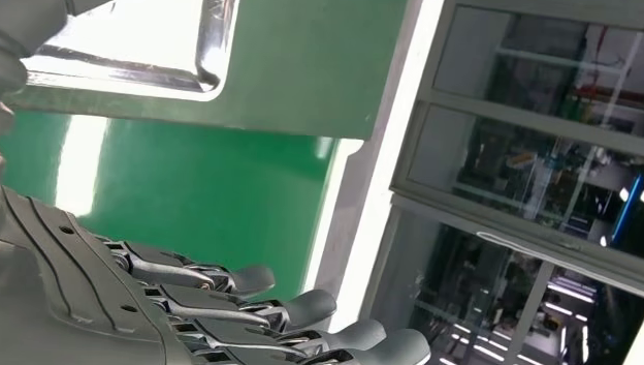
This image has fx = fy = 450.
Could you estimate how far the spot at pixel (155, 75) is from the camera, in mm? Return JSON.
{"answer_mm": 298}
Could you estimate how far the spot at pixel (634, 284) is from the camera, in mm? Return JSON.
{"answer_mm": 2406}
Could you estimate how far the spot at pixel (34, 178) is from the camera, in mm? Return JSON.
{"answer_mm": 355}
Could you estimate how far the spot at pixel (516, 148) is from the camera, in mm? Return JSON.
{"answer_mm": 2771}
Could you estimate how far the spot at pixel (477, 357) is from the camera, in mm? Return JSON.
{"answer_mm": 2881}
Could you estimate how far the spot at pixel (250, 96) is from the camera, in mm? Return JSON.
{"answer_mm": 513}
